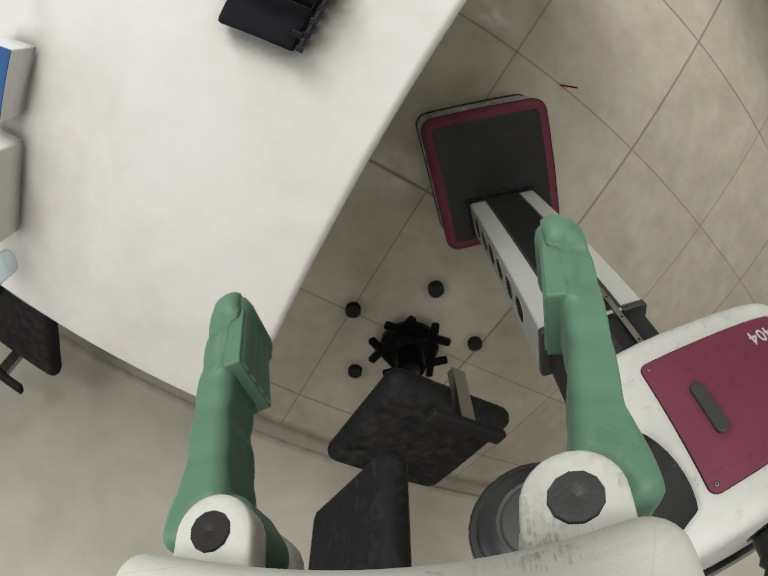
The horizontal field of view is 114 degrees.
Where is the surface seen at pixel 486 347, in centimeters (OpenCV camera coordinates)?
(47.5, 27.5, 173.8)

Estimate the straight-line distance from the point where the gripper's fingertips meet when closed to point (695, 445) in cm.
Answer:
25.9

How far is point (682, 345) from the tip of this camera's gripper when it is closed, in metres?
0.302

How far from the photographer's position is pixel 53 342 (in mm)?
1056

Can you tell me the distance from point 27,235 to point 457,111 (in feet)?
3.830

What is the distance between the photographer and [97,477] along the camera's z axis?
123.9 centimetres

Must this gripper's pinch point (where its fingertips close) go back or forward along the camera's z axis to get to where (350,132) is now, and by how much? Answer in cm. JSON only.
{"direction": "forward", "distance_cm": 40.1}

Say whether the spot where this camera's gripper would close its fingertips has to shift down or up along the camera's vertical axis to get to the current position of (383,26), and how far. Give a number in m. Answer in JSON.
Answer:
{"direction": "up", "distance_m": 0.363}

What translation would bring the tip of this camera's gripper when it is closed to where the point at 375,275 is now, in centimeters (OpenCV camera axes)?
(-3.7, -5.0, 140.3)

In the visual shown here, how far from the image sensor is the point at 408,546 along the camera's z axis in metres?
0.668

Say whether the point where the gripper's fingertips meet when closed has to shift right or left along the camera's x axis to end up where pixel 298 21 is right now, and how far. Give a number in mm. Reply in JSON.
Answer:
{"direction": "left", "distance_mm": 116}

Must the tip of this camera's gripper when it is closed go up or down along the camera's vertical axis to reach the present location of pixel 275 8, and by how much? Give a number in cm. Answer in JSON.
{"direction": "up", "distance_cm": 37.0}

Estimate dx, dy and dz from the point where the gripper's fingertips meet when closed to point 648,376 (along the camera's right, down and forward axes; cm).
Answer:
(22.0, 7.5, 13.3)

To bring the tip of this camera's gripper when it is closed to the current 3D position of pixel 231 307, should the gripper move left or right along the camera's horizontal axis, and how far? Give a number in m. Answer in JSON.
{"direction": "left", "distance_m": 0.056}

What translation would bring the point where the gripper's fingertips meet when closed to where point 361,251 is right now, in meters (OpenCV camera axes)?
(-0.089, -0.140, 1.347)

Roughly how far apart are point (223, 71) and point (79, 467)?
174.0cm

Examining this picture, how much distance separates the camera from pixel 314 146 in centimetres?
54.7

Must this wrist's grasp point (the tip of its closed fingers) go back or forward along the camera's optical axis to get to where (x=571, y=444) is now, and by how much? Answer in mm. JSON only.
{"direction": "back", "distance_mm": 75}

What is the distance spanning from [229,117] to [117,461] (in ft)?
5.475

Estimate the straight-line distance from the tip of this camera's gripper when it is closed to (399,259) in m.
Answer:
1.371
